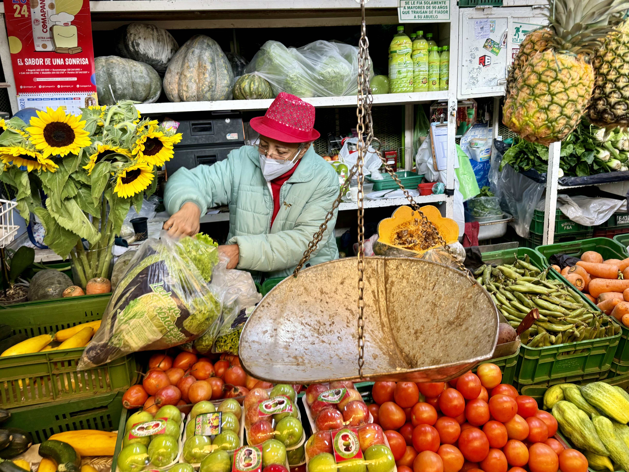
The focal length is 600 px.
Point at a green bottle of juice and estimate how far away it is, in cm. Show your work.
Location: (400, 63)
Opposite edges: (400, 92), (401, 26)
Span in the image = sqrt((401 - 400)^2 + (92 - 26)^2) = 66 px
Real span ≈ 30.3 cm
Depth = focal length * real span / span in the image = 600 * 30.3 / 66 = 275.5 cm
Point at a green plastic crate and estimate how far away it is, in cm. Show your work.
Location: (559, 353)
Opposite edges: (502, 251), (580, 378)
Span in the image = sqrt((580 - 502)^2 + (378 - 251)^2) = 149 px
Real span ≈ 48.8 cm
Depth = focal length * real span / span in the image = 600 * 48.8 / 149 = 196.5 cm
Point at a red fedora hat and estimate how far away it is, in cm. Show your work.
Location: (287, 120)
Opposite edges: (251, 119), (314, 121)
Span in the image = sqrt((314 - 251)^2 + (121 - 119)^2) = 63 px
Real span ≈ 23.0 cm
Depth = focal length * real span / span in the image = 600 * 23.0 / 63 = 219.0 cm
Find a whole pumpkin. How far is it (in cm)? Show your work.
Location: (199, 72)
Opposite edges: (166, 94), (224, 55)
Span in the image = sqrt((224 - 166)^2 + (94 - 55)^2) = 70 px
Real span ≈ 29.9 cm
Depth = focal length * real span / span in the image = 600 * 29.9 / 70 = 256.3 cm
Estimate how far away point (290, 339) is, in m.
1.495
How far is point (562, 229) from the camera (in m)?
3.128
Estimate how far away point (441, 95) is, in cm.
282.1
